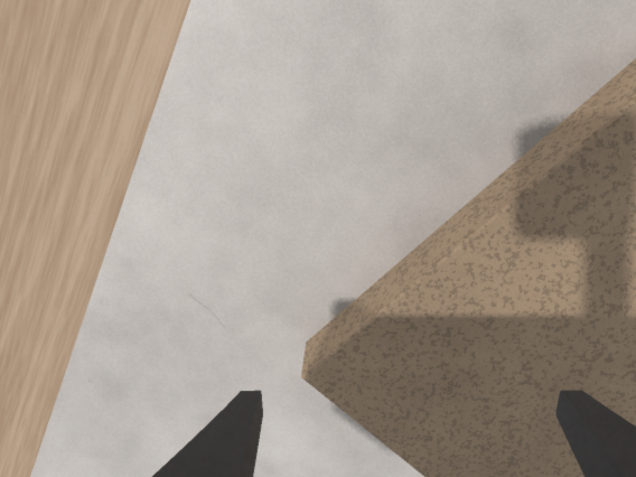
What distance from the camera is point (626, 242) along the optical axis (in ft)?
0.554

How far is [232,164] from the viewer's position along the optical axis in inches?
7.62

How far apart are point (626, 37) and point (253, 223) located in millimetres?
148

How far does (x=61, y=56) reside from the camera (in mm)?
184

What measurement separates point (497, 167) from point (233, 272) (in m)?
0.113

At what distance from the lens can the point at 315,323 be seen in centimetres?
21.9

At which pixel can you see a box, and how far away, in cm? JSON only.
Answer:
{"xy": [538, 304], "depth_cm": 18.0}

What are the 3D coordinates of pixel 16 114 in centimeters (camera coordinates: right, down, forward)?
(-11.3, -4.7, 19.3)

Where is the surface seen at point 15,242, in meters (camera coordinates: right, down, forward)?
(-0.126, 0.002, 0.214)

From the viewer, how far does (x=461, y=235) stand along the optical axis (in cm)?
17.7

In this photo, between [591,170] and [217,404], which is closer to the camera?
[591,170]

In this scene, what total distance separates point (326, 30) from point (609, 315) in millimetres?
143

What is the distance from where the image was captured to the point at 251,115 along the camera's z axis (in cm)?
18.6

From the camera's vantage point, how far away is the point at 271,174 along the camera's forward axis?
194 mm

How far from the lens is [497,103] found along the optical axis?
0.179m

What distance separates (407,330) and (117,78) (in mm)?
141

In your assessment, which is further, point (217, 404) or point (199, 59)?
point (217, 404)

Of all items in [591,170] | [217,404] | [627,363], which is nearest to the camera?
[591,170]
